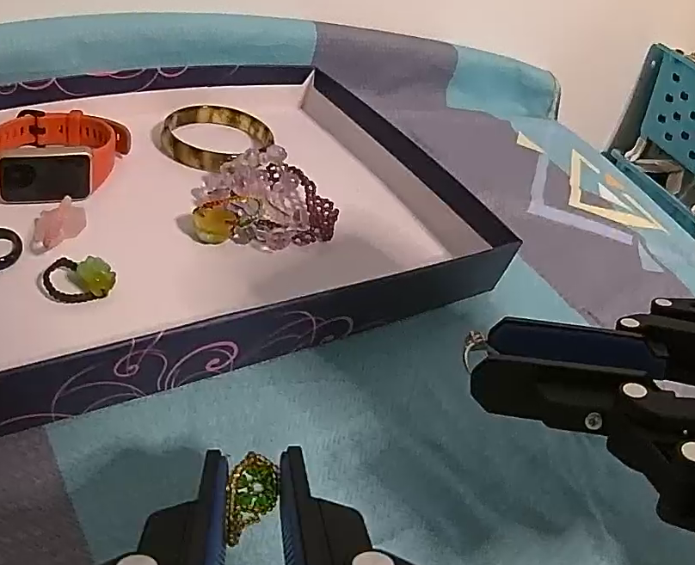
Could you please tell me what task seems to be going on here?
Sorting jewellery with robotic grippers
Using depth, how far is the spot at (124, 139) from the spot at (562, 392)? [mm]
218 millimetres
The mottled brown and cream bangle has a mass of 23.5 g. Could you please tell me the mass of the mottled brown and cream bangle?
The bangle has a mass of 23.5 g.
Between the dark blue tray seen at (72, 404) and the spot at (534, 254), which is at greater depth?
the spot at (534, 254)
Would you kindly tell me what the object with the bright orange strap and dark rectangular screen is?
It is a smartwatch or fitness band.
How far off is the dark blue tray seen at (72, 404) from the orange smartwatch seen at (46, 158)? [mm]
112 millimetres
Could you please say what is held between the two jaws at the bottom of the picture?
It is a beaded piece of jewellery in green and gold.
How far from the camera would you say the orange smartwatch seen at (46, 158) is? [mm]
188 millimetres
